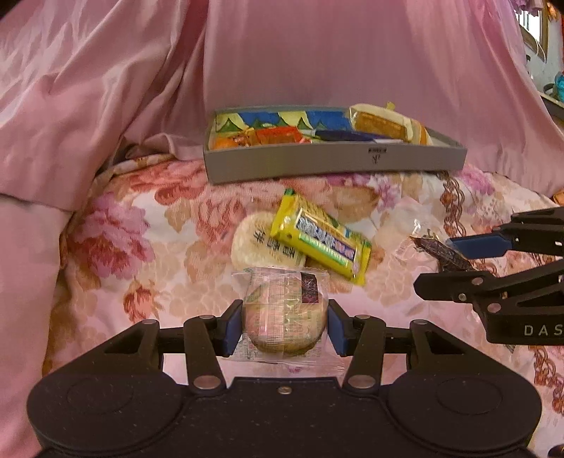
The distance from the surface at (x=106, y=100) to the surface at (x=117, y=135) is 52 mm.
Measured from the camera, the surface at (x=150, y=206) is 232 mm away.
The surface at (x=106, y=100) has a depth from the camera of 225 mm.
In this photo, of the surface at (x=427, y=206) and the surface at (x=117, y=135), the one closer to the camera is the surface at (x=117, y=135).
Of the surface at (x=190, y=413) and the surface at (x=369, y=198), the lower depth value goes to the surface at (x=190, y=413).
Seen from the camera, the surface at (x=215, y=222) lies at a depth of 246 mm.
